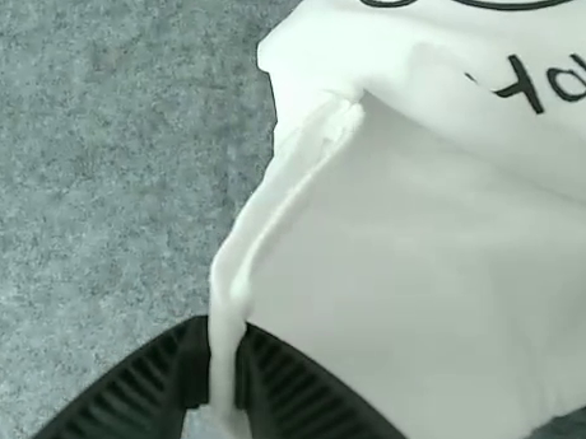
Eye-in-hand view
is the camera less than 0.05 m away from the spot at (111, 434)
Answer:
no
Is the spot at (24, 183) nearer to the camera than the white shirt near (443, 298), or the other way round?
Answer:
the white shirt near (443, 298)
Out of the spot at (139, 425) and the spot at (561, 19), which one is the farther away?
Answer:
the spot at (561, 19)
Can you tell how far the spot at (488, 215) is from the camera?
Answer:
about 0.180 m
